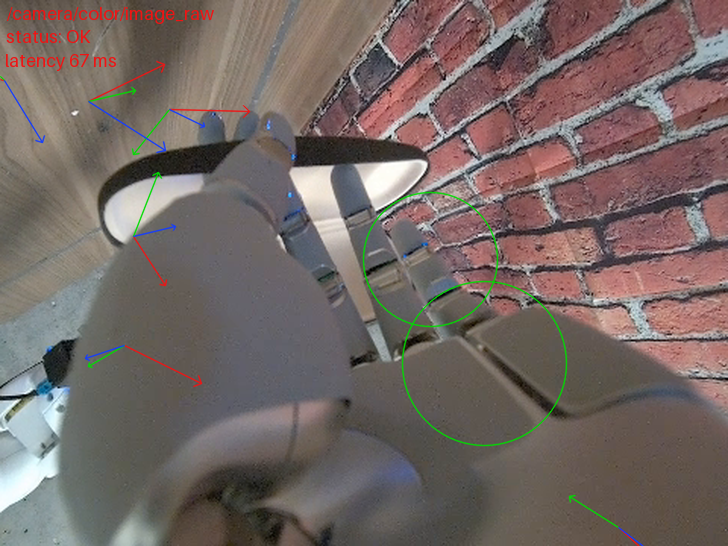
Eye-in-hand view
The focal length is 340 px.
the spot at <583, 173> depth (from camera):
535 mm.
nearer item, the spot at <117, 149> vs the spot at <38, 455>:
The spot at <38, 455>.
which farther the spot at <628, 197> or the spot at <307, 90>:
The spot at <307, 90>.
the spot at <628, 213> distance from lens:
522 mm.
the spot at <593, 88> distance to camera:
474 mm.
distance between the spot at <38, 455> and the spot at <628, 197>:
730 mm.
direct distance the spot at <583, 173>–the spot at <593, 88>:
105 mm.
